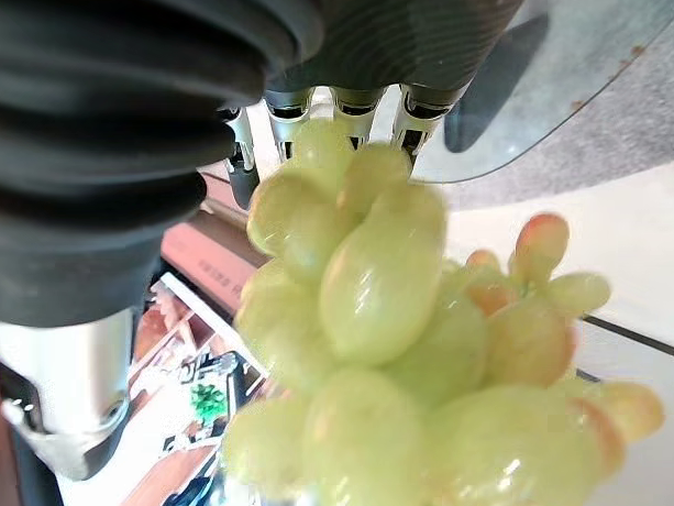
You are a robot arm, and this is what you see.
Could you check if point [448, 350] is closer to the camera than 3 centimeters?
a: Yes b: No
b
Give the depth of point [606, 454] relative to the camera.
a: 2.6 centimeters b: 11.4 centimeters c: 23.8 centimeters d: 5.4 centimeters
d
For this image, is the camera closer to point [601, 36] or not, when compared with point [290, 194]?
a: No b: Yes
a
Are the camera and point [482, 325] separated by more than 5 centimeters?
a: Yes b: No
a
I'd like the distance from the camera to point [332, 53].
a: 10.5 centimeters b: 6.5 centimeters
b
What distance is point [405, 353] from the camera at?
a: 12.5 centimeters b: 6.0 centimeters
b
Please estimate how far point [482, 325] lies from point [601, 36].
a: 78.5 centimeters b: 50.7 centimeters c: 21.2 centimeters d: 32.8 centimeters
b
